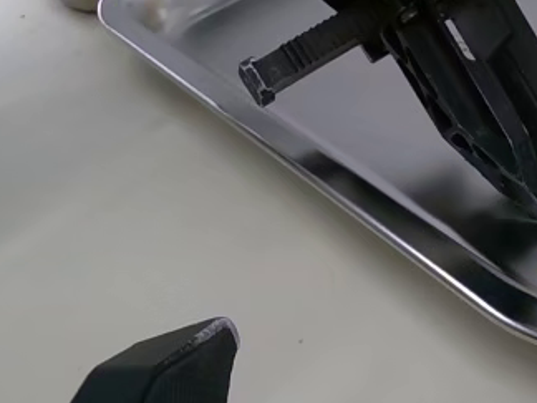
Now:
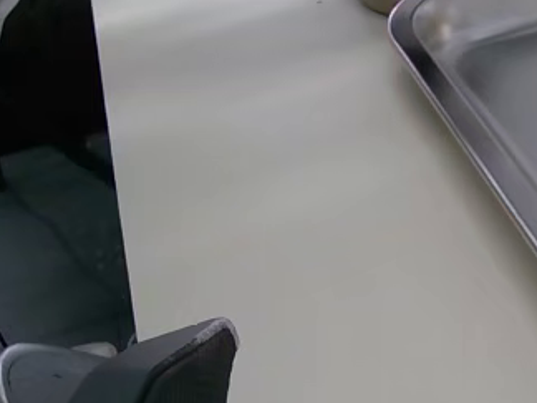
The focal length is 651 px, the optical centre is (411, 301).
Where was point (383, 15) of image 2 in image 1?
[93, 12]
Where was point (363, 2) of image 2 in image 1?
[69, 5]
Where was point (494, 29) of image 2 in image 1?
[210, 1]
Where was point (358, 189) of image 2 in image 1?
[118, 177]
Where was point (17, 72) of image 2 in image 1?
out of view
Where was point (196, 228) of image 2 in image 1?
out of view
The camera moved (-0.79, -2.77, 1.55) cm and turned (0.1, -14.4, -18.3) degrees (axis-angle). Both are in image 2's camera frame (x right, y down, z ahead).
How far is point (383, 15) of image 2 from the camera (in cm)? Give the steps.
Match in image 1: (93, 12)
Lens distortion: small
With the camera's turn undone = (93, 12) rotated by (-0.1, 14.4, 18.3) degrees = (371, -22)
Shift in y = -22 - 15 = -37 px
Pixels from centre = -22 - 301 = -323 px
Depth = (focal length * move down - pixels from centre * move ahead) / shift = (651 * (-2.77) - (-323) * 1.55) / (-37) = (-1803.27 - (-500.65)) / (-37) = -1302.62 / (-37) = 35.2 cm
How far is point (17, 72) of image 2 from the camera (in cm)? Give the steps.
Match in image 1: out of view, so can't triangulate
Depth ~ 84.0 cm
